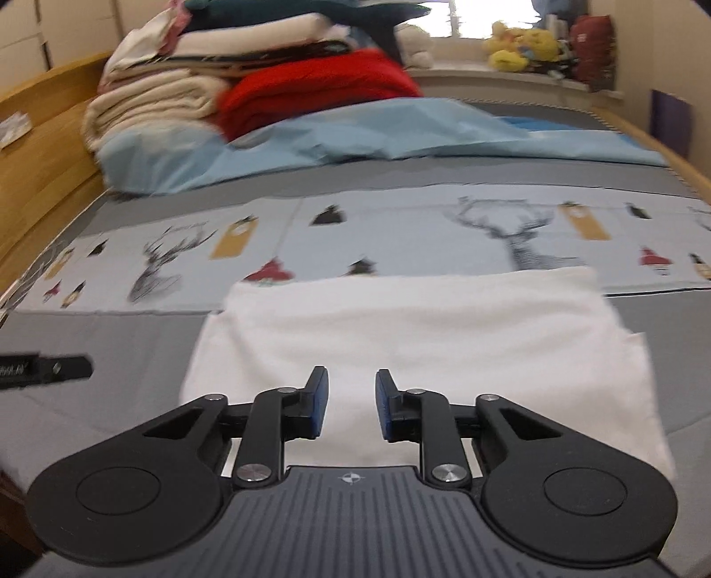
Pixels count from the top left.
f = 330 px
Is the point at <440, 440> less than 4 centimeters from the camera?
no
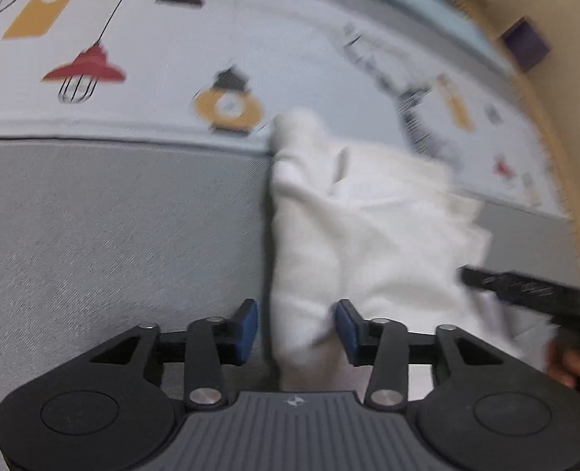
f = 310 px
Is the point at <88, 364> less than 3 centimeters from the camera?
no
